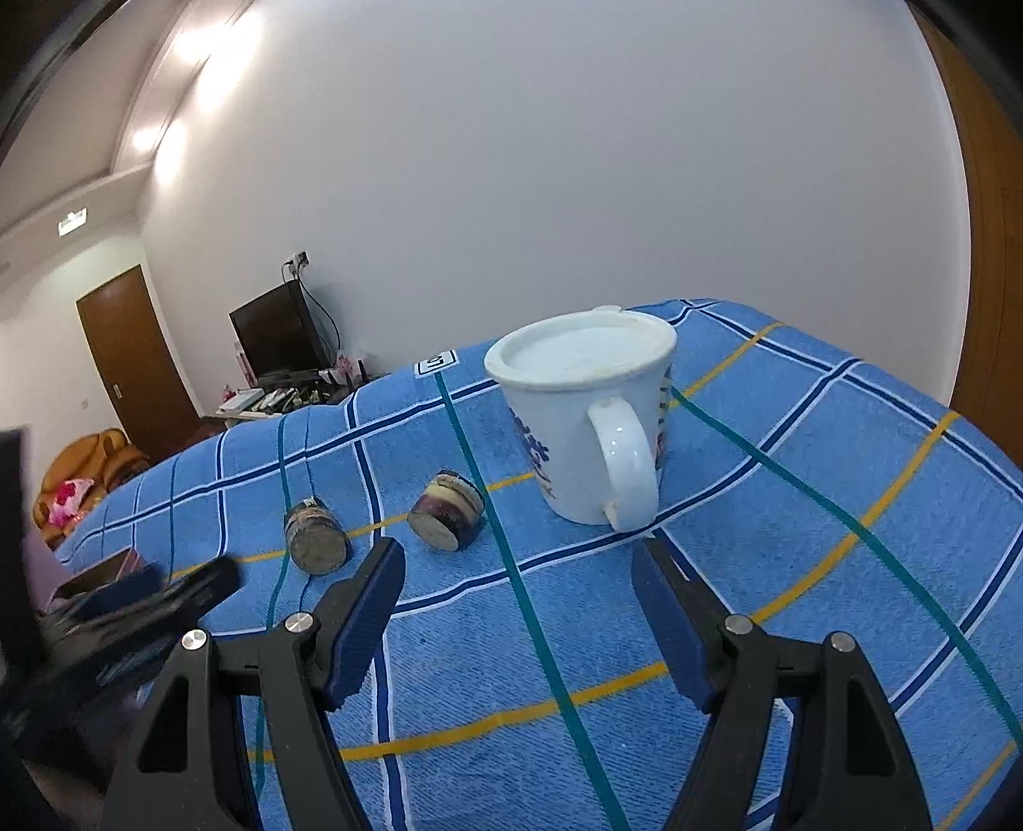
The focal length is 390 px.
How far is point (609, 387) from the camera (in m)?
0.16
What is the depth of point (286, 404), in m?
1.55
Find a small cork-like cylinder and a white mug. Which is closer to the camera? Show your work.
Small cork-like cylinder: pixel (445, 518), depth ~ 20.7 cm
White mug: pixel (584, 382), depth ~ 15.9 cm
Compare the depths: 15.9 < 20.7
Closer to the camera: white mug
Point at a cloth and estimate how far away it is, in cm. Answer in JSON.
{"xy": [516, 699], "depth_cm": 13.3}
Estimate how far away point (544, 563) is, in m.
0.20
